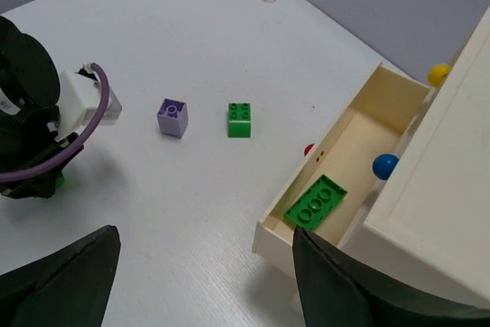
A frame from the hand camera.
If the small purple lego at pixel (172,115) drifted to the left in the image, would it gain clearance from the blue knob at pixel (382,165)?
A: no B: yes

B: yes

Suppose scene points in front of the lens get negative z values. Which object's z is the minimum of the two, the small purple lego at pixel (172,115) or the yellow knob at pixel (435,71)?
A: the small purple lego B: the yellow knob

A: the small purple lego

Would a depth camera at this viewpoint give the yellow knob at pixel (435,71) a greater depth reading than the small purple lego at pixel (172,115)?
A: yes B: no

B: no

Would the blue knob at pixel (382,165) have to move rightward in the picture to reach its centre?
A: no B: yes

A: no

